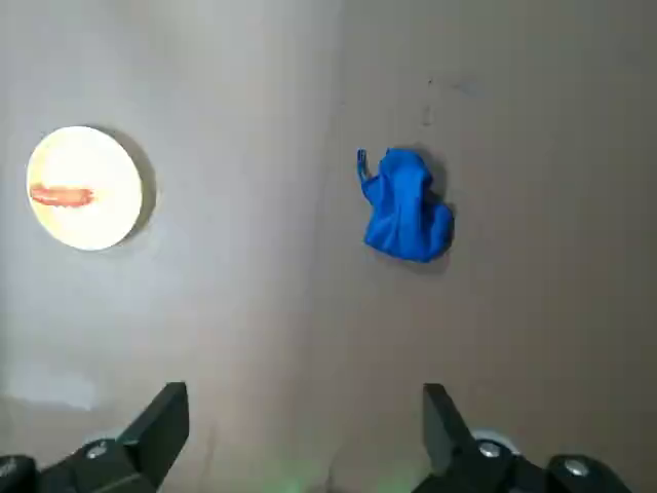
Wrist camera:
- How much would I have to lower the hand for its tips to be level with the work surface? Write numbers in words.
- Forty-four centimetres
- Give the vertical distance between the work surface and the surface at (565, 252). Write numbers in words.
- Zero centimetres
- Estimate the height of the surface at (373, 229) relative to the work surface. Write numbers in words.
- Two centimetres
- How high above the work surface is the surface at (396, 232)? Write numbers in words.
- Three centimetres
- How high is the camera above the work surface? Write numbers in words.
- Fifty-eight centimetres
